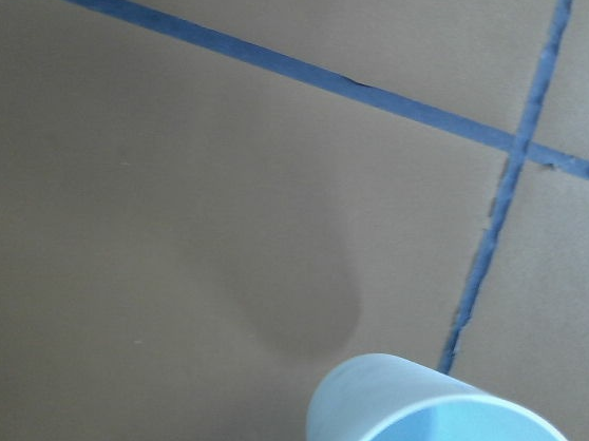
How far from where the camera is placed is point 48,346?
0.243 metres

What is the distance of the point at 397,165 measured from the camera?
262 millimetres

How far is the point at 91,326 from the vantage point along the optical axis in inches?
9.66

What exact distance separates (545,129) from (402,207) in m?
0.090

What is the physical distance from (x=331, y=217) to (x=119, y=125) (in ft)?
0.385

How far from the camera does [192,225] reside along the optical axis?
250 mm

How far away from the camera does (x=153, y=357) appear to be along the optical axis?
0.250 m

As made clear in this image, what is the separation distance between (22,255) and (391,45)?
0.707ft

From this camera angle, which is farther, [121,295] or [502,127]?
[502,127]

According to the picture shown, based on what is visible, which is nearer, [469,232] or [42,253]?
[42,253]

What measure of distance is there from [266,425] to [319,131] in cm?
15.8

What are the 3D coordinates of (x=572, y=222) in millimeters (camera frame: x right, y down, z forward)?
(154, 1, 277)

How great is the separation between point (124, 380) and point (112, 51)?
0.545 ft

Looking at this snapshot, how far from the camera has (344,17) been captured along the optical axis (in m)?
0.255

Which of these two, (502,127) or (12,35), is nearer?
(12,35)

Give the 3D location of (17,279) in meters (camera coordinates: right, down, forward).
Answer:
(-0.138, 0.029, 0.240)

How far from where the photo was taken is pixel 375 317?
0.866ft

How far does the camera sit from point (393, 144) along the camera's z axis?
26.1 cm

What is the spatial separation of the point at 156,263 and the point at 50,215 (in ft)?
0.187

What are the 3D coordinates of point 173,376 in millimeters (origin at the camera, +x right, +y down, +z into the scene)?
(-63, 81, 252)

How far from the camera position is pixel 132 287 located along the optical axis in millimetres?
247
